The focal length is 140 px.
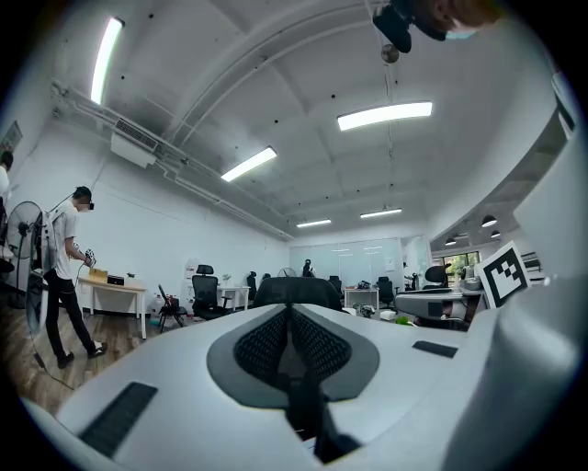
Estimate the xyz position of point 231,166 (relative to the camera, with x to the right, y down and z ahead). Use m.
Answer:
(-1.341, -1.546, 2.760)

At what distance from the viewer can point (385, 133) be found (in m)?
1.832

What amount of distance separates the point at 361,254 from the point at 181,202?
511.2cm

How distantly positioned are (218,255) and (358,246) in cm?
419.7

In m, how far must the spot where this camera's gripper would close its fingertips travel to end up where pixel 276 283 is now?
0.508

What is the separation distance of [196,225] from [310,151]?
2.831 meters

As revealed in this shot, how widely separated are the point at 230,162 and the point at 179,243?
1.984 metres

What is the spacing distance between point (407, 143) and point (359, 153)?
3.199ft

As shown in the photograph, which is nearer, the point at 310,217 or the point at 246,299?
the point at 246,299

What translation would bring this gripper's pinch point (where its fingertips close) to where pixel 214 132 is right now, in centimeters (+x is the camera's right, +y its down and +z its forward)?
(-136.2, -185.8, 178.7)

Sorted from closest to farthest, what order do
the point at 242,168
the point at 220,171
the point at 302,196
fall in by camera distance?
the point at 242,168 → the point at 220,171 → the point at 302,196

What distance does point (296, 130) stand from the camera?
2000mm

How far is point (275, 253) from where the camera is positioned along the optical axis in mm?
4946

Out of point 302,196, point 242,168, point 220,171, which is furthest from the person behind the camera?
point 302,196

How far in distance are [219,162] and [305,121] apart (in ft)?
6.451

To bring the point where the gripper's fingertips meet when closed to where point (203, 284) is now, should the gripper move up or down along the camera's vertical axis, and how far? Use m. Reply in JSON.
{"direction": "down", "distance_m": 0.812}

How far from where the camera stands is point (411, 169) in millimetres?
2472

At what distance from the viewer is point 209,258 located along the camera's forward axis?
2.868m

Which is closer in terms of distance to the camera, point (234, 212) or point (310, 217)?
point (234, 212)

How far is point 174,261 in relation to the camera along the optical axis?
7.106 ft

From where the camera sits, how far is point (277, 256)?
16.440 ft

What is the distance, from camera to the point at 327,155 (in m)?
2.497

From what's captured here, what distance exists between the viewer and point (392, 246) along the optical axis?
3880 millimetres

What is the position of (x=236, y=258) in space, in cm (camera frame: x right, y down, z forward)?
(-148.8, 61.1, 353.5)

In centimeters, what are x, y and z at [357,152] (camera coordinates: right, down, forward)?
(129.7, -164.2, 234.6)

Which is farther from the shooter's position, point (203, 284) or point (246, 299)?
point (246, 299)

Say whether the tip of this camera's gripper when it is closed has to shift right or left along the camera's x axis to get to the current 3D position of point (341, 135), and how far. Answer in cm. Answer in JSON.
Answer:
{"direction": "right", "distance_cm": 85.1}
